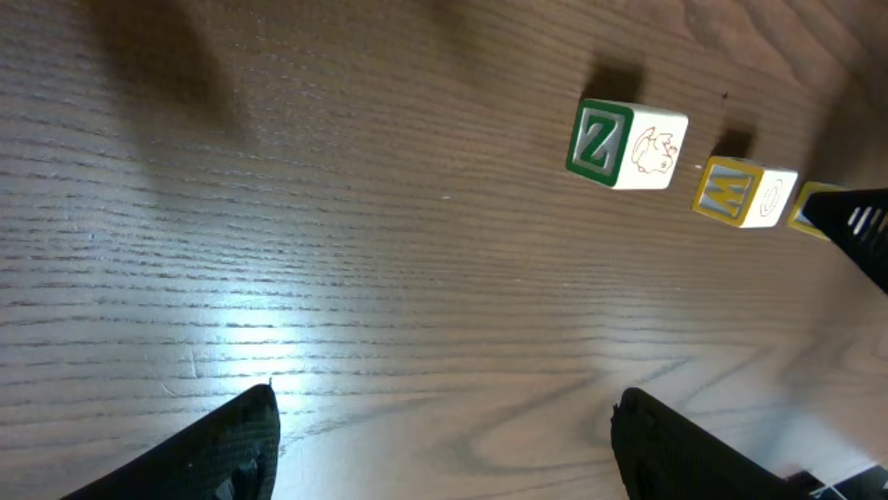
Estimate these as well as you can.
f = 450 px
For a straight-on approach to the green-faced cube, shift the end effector 7 cm to the right and 4 cm up.
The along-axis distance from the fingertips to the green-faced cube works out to 9 cm.
